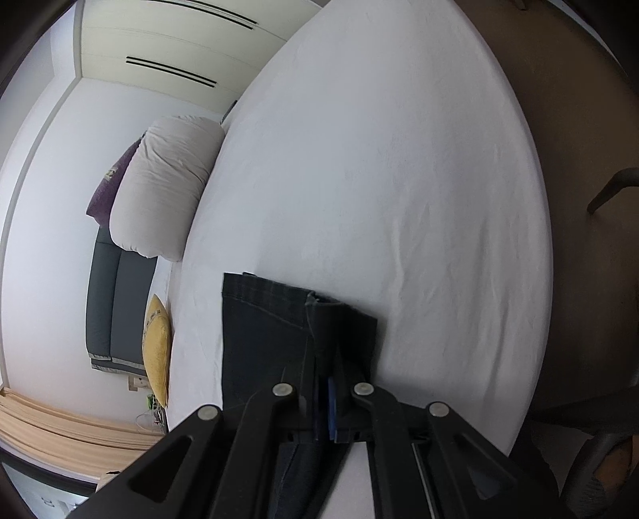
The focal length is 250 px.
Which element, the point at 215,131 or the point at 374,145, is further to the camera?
the point at 215,131

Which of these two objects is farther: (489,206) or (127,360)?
(127,360)

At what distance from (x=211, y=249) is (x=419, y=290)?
449 mm

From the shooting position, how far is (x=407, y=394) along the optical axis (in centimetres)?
9.8

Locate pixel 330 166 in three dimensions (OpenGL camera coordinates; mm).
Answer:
(8, 87, -180)

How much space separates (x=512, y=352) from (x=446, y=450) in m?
0.045

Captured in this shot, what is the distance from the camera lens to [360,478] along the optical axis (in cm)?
9.9

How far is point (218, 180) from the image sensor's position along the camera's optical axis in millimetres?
601

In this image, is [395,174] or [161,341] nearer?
[395,174]

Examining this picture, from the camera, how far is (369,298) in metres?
0.128

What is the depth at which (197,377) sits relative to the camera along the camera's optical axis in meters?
0.407

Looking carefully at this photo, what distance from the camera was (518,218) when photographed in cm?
7.1

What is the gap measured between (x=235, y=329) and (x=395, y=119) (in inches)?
9.37

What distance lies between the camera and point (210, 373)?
333 millimetres

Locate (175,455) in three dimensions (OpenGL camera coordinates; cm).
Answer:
(-4.1, -5.0, -4.6)

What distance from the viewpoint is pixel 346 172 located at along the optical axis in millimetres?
164

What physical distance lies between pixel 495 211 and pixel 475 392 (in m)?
0.073

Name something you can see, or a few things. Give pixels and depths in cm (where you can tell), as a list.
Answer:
- grey headboard [116,304]: 138.5 cm
- bed [380,180]: 13.7 cm
- dark chair [615,188]
- yellow cushion [158,343]: 81.1 cm
- white pillow [168,192]: 71.2 cm
- purple cushion [108,192]
